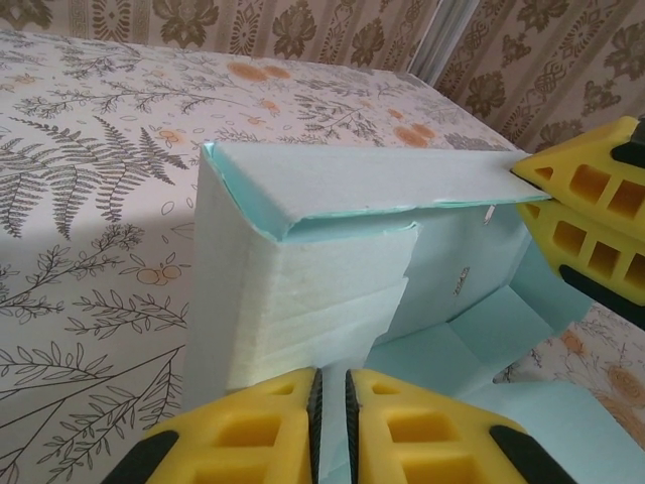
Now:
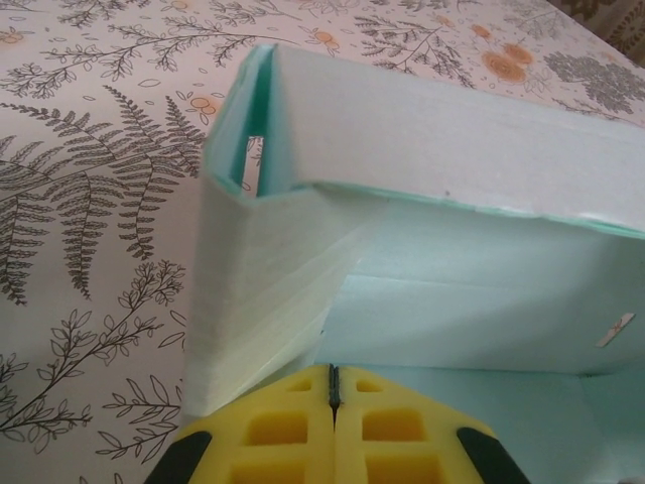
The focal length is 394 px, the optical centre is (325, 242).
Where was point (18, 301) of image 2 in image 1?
[15, 235]
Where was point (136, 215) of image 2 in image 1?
[110, 195]
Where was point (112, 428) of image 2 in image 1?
[78, 316]
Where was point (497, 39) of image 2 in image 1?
[407, 120]
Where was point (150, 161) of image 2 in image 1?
[124, 165]
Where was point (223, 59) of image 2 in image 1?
[187, 110]
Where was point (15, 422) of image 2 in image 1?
[6, 304]
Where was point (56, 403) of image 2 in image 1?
[38, 297]
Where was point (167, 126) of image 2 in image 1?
[140, 145]
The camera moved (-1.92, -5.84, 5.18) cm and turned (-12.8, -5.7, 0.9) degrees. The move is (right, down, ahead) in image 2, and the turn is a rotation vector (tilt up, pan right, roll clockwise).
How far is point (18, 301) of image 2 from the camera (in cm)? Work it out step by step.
Match in image 1: (15, 235)
Lens distortion: small
Corrected for the turn = (15, 235) rotated by (12.8, 5.7, -0.9) degrees = (66, 153)
Disparity in y = 153 − 301 = -148 px
Pixels from centre = 153 − 242 = -89 px
Depth = (focal length × move down − pixels from centre × move ahead) ÷ disparity = (394 × (-5.84) − (-89) × 5.18) ÷ (-148) = (-2300.96 − (-461.02)) ÷ (-148) = -1839.94 ÷ (-148) = 12.4 cm
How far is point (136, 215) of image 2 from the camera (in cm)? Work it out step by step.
Match in image 1: (110, 195)
Lens distortion: small
Corrected for the turn = (110, 195) rotated by (12.8, 5.7, -0.9) degrees = (148, 110)
Disparity in y = 110 − 215 = -105 px
Pixels from centre = 110 − 242 = -132 px
Depth = (focal length × move down − pixels from centre × move ahead) ÷ disparity = (394 × (-5.84) − (-132) × 5.18) ÷ (-105) = (-2300.96 − (-683.76)) ÷ (-105) = -1617.2 ÷ (-105) = 15.4 cm
